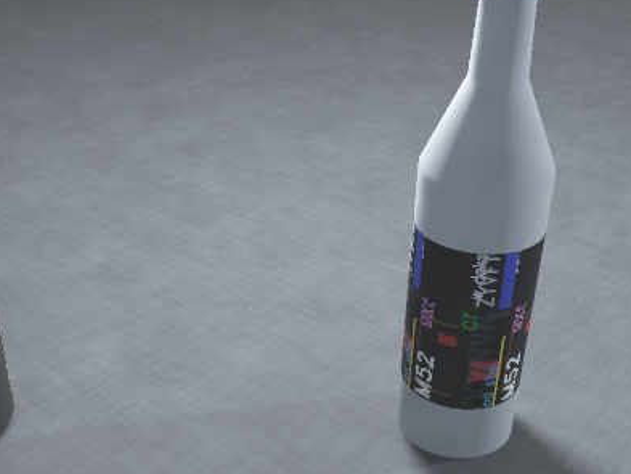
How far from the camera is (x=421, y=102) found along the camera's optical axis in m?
1.15

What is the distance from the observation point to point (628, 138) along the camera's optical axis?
1061mm

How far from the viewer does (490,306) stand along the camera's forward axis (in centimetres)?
55.4

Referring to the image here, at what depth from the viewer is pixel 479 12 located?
510mm

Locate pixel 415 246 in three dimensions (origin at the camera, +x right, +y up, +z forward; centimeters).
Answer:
(5.8, -0.6, 56.9)

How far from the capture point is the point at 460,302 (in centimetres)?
55.5

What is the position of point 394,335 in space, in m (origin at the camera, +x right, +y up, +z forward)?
(0.060, -0.075, 0.730)

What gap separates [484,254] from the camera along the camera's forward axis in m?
0.54

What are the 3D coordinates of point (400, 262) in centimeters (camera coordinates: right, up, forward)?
(7.3, -2.3, 82.5)

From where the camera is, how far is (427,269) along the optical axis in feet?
1.84

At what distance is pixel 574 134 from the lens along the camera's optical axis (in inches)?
42.17

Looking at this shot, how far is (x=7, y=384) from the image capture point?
61.8cm
